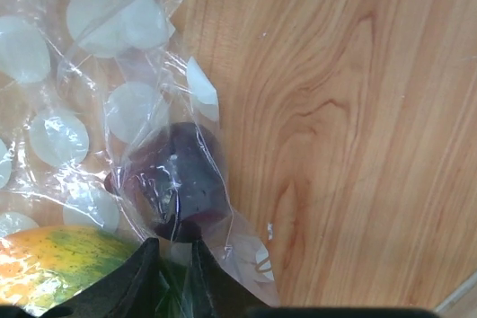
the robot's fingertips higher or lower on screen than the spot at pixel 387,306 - higher
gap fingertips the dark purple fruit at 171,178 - 3.1 cm
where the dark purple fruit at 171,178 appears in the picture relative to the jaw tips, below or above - above
